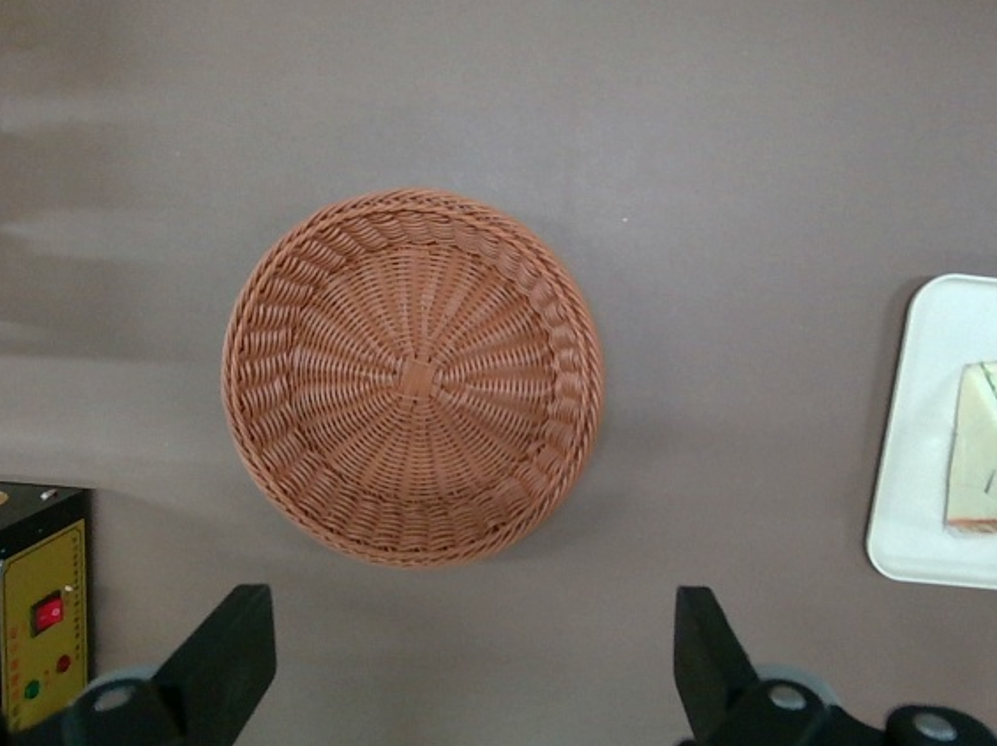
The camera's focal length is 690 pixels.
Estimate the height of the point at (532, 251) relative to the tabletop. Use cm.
5.4

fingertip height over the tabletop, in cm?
41.8

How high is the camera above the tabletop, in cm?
57.3

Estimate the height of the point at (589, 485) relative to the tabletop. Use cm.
0.0

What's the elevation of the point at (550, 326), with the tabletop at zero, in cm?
2.0

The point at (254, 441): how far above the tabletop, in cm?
4.7

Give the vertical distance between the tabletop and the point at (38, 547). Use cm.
6.5

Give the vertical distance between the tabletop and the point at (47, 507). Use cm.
5.0

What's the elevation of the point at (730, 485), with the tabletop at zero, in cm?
0.0

